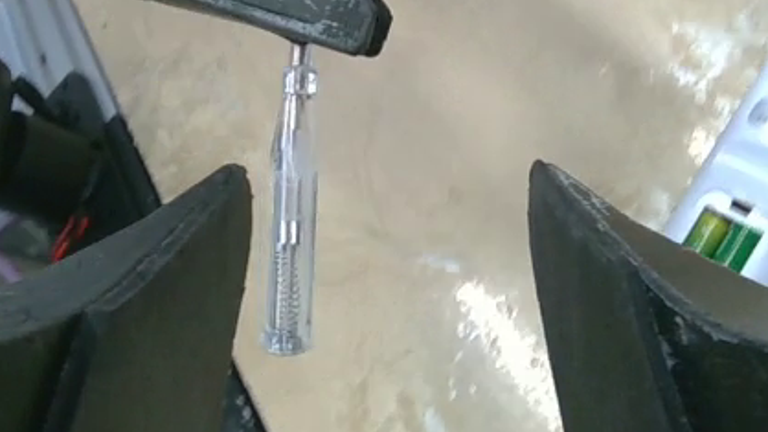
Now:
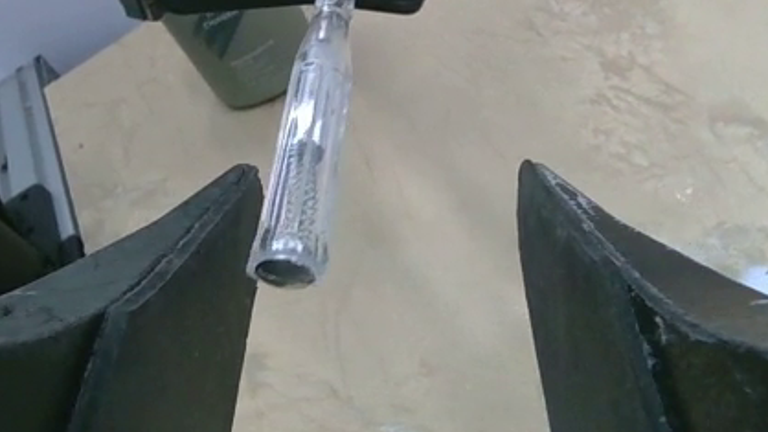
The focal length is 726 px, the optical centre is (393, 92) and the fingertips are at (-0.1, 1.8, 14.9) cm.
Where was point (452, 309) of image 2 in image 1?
[475, 135]
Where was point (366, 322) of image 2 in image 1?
[394, 159]
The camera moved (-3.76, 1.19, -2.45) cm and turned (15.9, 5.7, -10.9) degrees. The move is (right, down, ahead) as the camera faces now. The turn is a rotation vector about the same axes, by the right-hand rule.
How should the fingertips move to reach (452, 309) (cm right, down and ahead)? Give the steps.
Same point in image 1: (475, 135)
Lens distortion: small
Without the rotation = (475, 135) rotated by (-15.9, -5.7, 10.9) degrees = (375, 353)
Shift in x = 375 − 452 = -77 px
Pixels from centre = 375 − 393 = -18 px
Depth = (focal length × move right − pixels from centre × move ahead) / shift = (726 × (-3.76) − (-18) × (-2.45)) / (-77) = (-2729.76 − 44.1) / (-77) = -2773.86 / (-77) = 36.0 cm
Right of the camera = (x − centre x) × depth / focal length = (452 − 393) × 36.0 / 726 = 2.9 cm
Down from the camera = (y − centre y) × depth / focal length = (309 − 92) × 36.0 / 726 = 10.8 cm
From the fingertips = (right, down, depth) − fingertips = (2.9, 10.8, 36.0) − (-0.1, 1.8, 14.9) = (3.0, 9.0, 21.1) cm
If I closed now, would that point be between the fingertips? no
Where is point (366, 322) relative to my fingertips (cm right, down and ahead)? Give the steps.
Same point in image 1: (394, 159)
Lens distortion: small
Without the rotation = (394, 159) rotated by (-15.9, -5.7, 10.9) degrees = (285, 365)
Shift in x = 285 − 366 = -81 px
Pixels from centre = 285 − 393 = -108 px
Depth = (focal length × move right − pixels from centre × move ahead) / shift = (726 × (-3.76) − (-108) × (-2.45)) / (-81) = (-2729.76 − 264.6) / (-81) = -2994.36 / (-81) = 37.0 cm
Right of the camera = (x − centre x) × depth / focal length = (366 − 393) × 37.0 / 726 = -1.4 cm
Down from the camera = (y − centre y) × depth / focal length = (322 − 92) × 37.0 / 726 = 11.7 cm
From the fingertips = (right, down, depth) − fingertips = (-1.4, 11.7, 37.0) − (-0.1, 1.8, 14.9) = (-1.3, 9.9, 22.1) cm
If I closed now, would that point be between the fingertips? no
